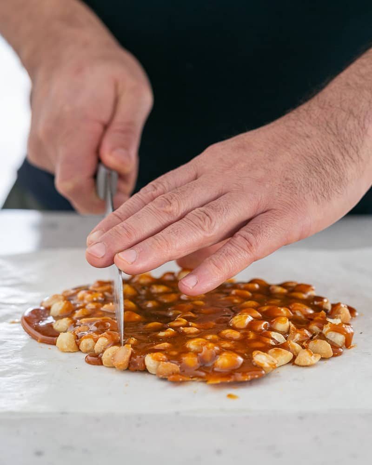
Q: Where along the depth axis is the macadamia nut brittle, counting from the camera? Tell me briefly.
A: Seen from the camera, the macadamia nut brittle lies at a depth of 54.7cm.
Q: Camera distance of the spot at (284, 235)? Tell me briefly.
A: The spot at (284, 235) has a depth from the camera of 55.5cm.
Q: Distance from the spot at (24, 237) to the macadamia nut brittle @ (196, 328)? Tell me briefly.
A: The distance separating the macadamia nut brittle @ (196, 328) and the spot at (24, 237) is roughly 27.6cm.
